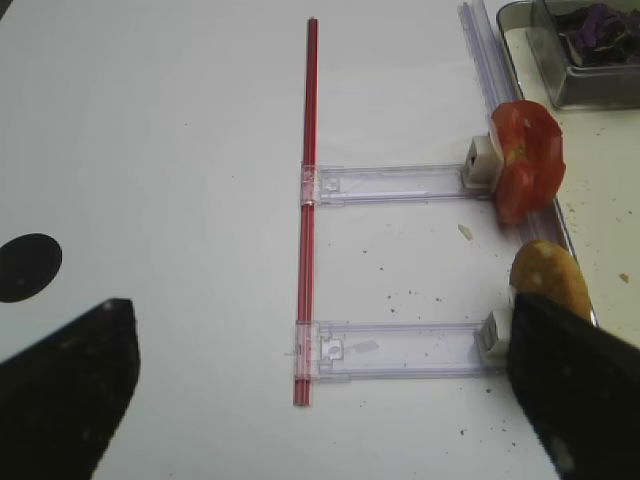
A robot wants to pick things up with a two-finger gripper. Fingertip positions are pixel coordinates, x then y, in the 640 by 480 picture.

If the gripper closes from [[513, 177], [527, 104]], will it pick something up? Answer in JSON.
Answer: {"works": false, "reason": "finger_hits_object"}

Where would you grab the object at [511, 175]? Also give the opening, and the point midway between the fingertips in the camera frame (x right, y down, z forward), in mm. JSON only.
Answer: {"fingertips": [[468, 139], [564, 203]], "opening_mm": 85, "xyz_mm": [144, -36, 367]}

